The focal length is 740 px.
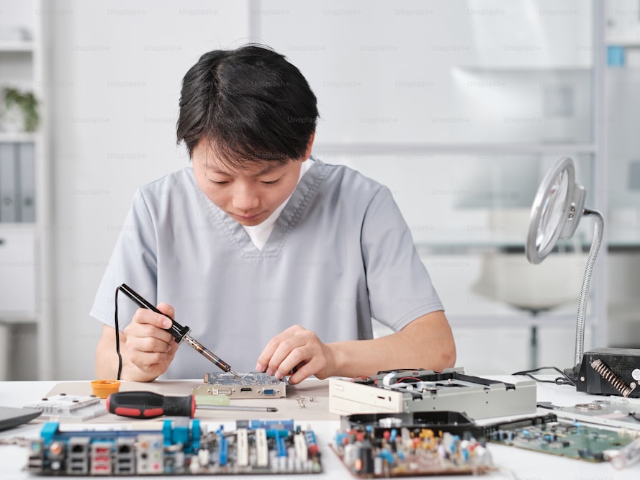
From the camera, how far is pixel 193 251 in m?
1.68

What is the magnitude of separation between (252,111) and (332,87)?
1738 mm

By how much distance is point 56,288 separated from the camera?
145 inches

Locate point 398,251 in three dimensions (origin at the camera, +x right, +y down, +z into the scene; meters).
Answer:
(0.18, 0.03, 1.66)

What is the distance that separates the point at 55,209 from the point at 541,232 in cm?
291

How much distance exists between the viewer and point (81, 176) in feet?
12.0

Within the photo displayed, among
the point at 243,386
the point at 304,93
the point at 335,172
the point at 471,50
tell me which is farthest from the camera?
the point at 471,50

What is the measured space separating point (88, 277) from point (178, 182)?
218cm

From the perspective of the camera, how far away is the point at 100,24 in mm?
3649

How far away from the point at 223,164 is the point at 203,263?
1.19 feet

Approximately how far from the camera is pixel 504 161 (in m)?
3.07

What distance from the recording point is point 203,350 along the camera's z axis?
1288 mm

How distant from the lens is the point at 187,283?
65.7 inches

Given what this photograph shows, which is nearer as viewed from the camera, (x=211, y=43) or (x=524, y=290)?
(x=524, y=290)

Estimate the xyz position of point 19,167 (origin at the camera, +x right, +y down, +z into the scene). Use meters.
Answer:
(-1.40, -0.34, 3.43)

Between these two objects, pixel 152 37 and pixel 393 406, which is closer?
pixel 393 406

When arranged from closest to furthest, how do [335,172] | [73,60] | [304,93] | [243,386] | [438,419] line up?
[438,419], [243,386], [304,93], [335,172], [73,60]

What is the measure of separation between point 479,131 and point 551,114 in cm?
32

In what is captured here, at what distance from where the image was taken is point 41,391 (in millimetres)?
1278

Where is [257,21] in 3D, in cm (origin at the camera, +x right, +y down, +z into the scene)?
(-25, -88, 299)

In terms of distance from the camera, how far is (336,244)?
1703mm

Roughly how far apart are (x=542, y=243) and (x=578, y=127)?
1.95m

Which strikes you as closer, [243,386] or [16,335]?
[243,386]
